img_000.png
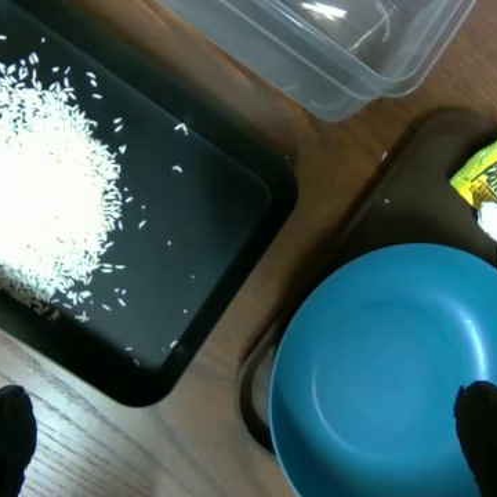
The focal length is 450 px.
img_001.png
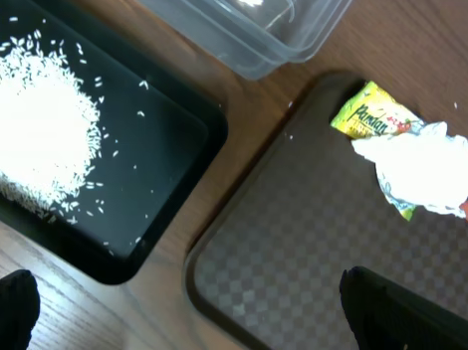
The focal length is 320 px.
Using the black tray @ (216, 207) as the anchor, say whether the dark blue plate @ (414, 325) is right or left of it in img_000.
Right.
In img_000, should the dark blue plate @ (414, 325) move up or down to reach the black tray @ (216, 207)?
Up.
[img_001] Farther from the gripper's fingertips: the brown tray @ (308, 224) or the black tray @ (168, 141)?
The brown tray.
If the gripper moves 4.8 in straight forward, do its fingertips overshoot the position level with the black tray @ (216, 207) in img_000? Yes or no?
No.
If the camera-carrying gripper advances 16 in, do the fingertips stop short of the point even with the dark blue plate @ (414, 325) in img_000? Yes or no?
No.
